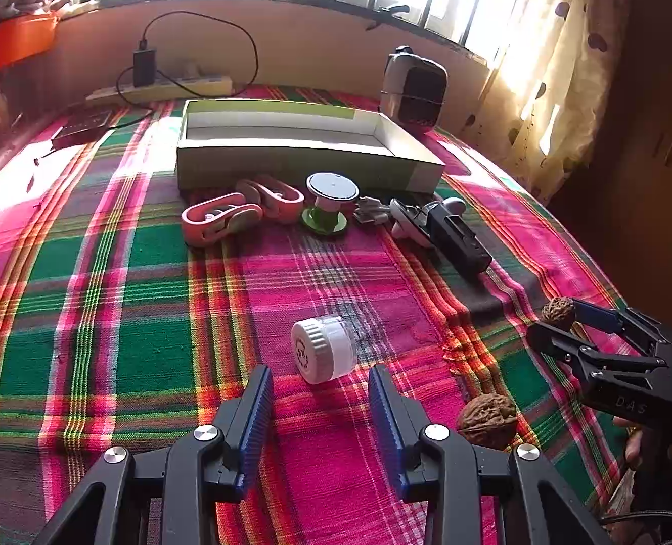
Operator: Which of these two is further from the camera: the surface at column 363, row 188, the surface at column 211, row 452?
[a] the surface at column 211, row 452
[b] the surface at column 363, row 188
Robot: b
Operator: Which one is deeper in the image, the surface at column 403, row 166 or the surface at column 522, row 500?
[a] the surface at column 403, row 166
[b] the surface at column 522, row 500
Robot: a
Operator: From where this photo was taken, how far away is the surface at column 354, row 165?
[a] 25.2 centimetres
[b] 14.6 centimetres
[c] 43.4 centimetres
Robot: a
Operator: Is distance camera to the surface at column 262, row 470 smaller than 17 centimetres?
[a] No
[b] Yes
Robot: b
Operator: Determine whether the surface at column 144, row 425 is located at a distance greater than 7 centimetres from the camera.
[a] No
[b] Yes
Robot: b
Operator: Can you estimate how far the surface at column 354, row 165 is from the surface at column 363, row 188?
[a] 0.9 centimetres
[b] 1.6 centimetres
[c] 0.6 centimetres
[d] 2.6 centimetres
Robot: d
